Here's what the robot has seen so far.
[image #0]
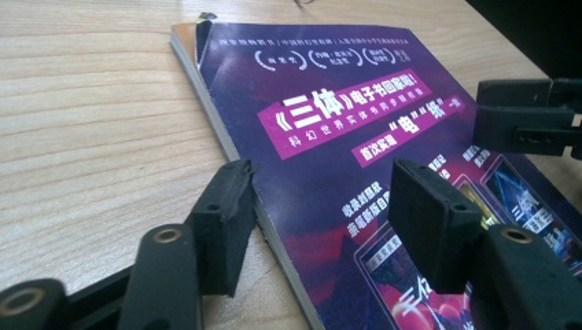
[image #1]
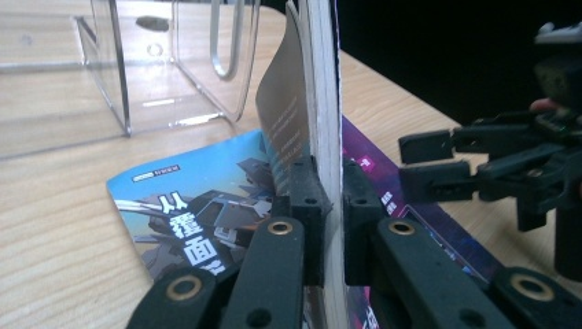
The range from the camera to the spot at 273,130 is 175 mm.
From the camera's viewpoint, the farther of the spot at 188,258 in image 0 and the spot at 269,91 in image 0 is the spot at 269,91 in image 0.
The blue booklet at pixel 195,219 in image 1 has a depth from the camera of 171 mm.
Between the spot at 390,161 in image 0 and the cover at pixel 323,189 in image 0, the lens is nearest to the cover at pixel 323,189 in image 0.
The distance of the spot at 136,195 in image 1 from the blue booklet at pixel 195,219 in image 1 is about 39 mm.
